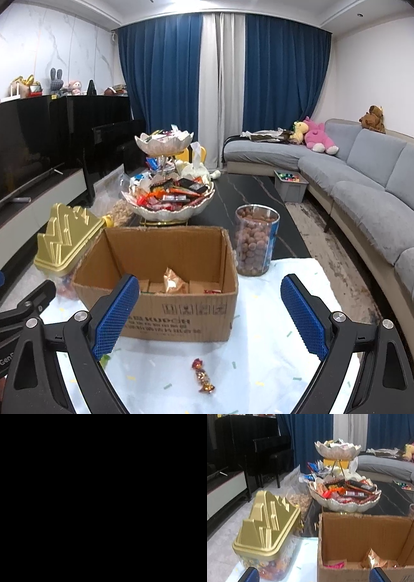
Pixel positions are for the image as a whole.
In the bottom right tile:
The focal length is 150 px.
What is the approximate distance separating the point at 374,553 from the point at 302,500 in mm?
430

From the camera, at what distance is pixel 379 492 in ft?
1.74

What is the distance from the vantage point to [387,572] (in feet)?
0.58

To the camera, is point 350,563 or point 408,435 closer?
point 350,563

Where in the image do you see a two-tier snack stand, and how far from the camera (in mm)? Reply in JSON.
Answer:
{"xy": [344, 496], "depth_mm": 512}

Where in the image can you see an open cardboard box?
(367, 581)

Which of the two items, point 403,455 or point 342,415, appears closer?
point 403,455

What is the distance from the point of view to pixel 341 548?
346 mm

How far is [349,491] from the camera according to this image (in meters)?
0.52

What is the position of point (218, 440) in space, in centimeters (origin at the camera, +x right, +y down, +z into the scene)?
(-105.1, -73.5, 142.9)

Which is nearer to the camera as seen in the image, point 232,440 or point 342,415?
point 232,440

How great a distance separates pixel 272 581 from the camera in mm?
318

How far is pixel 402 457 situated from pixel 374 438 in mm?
624

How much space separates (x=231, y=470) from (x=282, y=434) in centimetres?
137.4

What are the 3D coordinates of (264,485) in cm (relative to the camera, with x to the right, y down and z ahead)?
(-69.8, -20.9, 223.0)

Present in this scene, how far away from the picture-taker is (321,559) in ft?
0.65

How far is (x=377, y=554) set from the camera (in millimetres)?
345

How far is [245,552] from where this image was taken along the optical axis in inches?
11.39

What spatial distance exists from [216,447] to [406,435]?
2.89 metres
